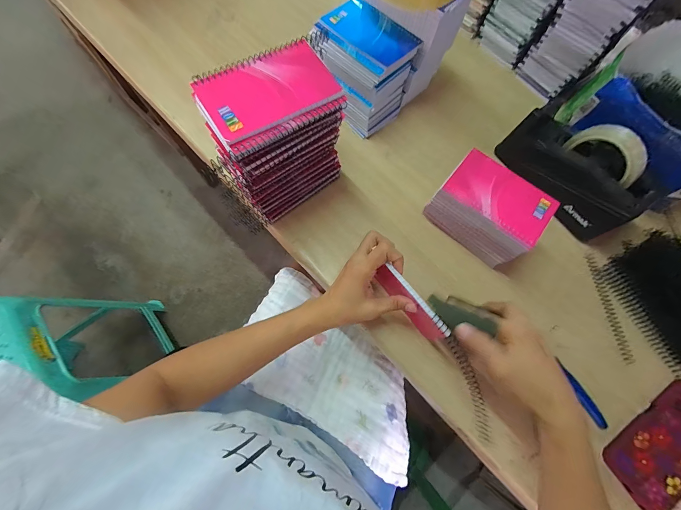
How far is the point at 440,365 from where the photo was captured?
1.310 feet

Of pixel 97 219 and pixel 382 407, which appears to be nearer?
pixel 382 407

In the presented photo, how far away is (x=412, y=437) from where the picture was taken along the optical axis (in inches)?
41.32

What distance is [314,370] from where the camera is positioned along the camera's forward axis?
1.860ft

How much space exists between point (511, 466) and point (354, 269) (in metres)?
0.310

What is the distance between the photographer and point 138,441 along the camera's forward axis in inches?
8.57

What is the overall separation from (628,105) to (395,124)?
1.050ft

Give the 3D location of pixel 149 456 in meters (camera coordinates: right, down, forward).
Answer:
(-0.129, 0.136, 0.206)

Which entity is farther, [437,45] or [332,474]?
[437,45]

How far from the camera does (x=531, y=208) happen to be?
1.270ft

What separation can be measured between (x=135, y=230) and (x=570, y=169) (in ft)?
5.279

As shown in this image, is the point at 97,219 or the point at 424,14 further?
the point at 97,219

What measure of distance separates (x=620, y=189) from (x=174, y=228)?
151.6 centimetres

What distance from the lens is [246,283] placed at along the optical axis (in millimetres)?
1374

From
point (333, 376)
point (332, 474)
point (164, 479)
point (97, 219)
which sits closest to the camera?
point (164, 479)

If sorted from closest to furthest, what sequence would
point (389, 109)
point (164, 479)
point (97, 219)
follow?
point (164, 479) < point (389, 109) < point (97, 219)

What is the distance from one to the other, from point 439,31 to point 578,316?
0.441m

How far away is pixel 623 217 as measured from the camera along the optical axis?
40.6 cm

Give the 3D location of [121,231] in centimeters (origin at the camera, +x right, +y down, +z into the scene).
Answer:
(-101.6, -10.7, 141.4)

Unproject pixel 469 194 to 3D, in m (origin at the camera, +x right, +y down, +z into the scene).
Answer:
(0.163, -0.076, 0.384)

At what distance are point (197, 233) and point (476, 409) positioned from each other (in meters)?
1.364

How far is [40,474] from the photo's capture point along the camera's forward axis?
0.165 meters

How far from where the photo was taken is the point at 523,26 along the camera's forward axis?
53.1 centimetres
